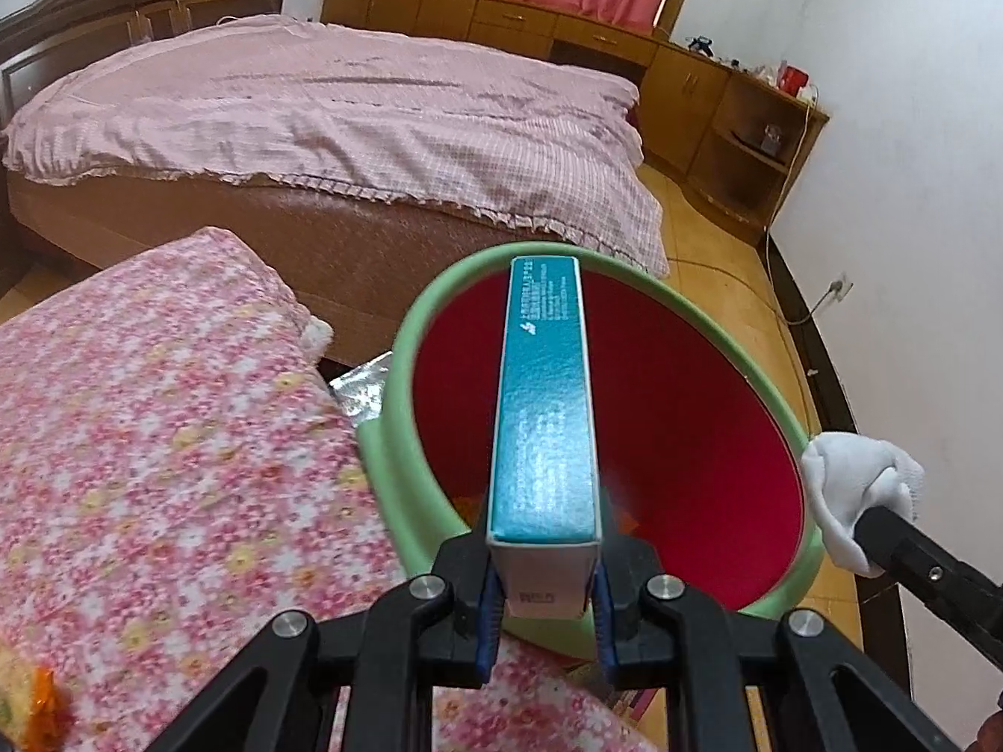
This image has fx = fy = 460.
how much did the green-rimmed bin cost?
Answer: i can't tell its price from the photo.
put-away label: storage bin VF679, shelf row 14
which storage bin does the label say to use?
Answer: the label says storage bin VF679.
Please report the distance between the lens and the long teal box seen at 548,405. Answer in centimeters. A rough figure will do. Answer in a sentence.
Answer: The long teal box seen at 548,405 lies at roughly 9 cm from the camera.
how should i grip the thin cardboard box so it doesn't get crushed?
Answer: gently, by its sides
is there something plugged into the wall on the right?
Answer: yes, there's a plug in the wall socket.
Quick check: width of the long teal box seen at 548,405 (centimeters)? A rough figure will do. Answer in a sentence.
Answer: The width across the long teal box seen at 548,405 works out to 2 cm.
